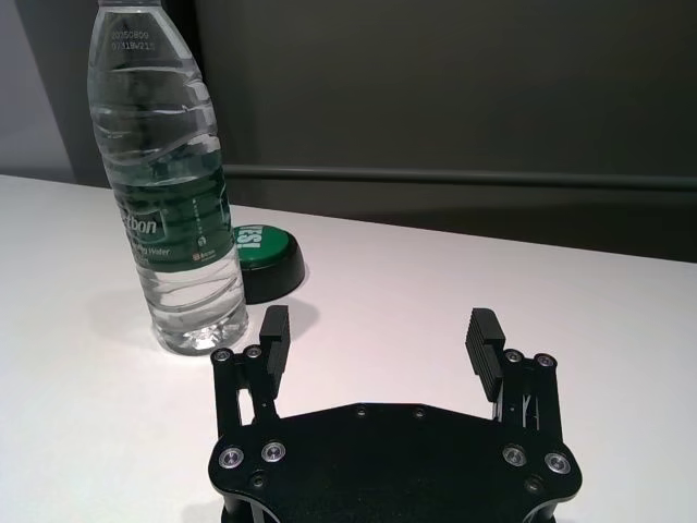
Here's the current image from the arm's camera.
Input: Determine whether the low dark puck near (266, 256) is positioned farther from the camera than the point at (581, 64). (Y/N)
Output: N.
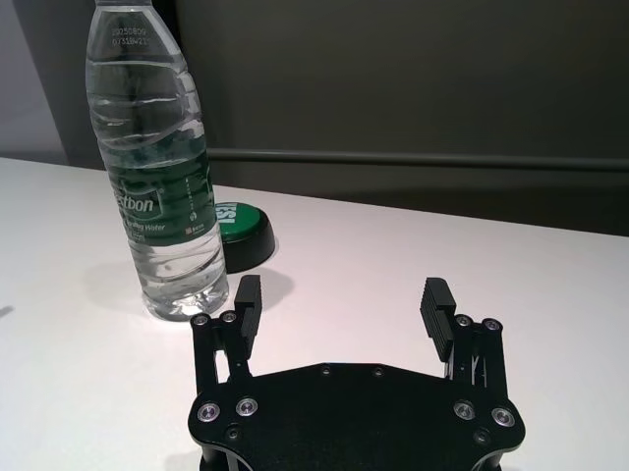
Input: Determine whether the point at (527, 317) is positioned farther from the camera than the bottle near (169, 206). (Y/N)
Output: Y.
